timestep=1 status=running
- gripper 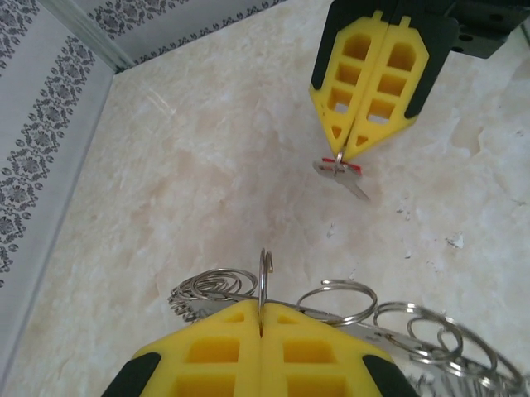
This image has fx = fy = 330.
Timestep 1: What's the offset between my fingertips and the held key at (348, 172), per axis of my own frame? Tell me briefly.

45 millimetres right, 10 millimetres up and 92 millimetres forward.

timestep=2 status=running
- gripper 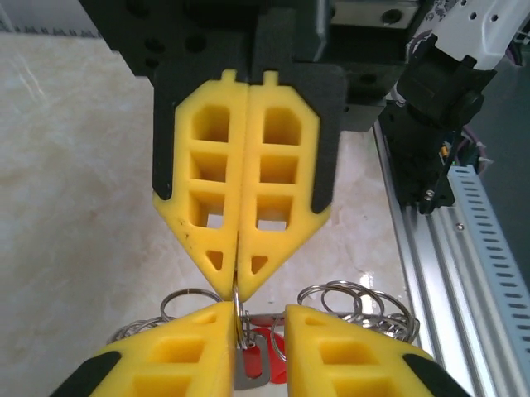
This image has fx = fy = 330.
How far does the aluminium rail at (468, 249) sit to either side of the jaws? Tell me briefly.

240 millimetres right, approximately.

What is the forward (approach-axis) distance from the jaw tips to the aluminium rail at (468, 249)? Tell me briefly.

The aluminium rail at (468, 249): 245 millimetres.

